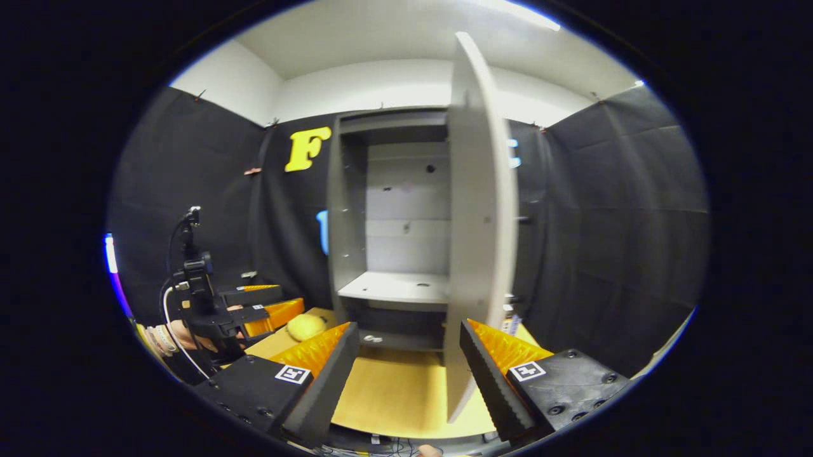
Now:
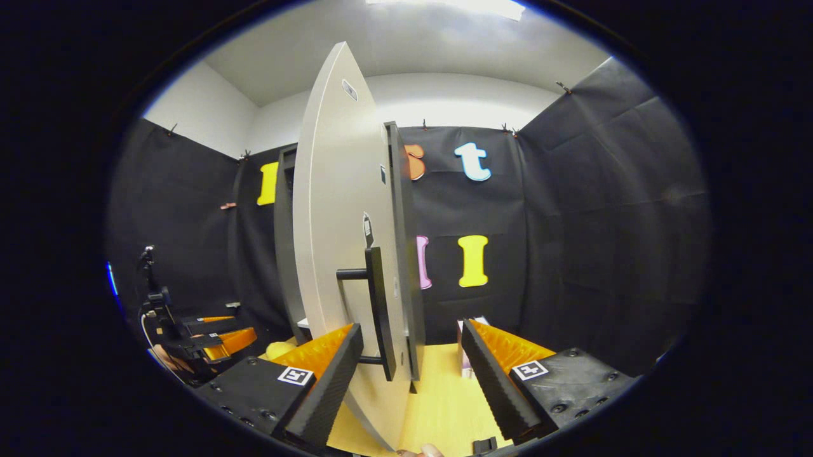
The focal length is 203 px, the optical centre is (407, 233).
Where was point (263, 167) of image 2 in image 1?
[293, 135]
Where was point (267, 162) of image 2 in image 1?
[298, 130]
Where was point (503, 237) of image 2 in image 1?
[526, 222]
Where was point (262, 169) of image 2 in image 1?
[292, 136]
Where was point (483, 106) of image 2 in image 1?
[515, 99]
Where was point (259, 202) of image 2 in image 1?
[287, 168]
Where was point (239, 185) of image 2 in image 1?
[266, 151]
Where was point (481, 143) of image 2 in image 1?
[513, 134]
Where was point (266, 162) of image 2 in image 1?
[297, 130]
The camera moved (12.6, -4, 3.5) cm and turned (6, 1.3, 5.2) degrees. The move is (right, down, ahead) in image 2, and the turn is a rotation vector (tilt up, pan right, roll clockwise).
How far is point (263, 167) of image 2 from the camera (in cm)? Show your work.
Same point in image 1: (293, 135)
Lens distortion: too large to triangulate
Estimated depth ≈ 94.6 cm
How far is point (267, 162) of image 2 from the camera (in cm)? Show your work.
Same point in image 1: (298, 130)
Lens distortion: too large to triangulate
Estimated depth ≈ 94.8 cm
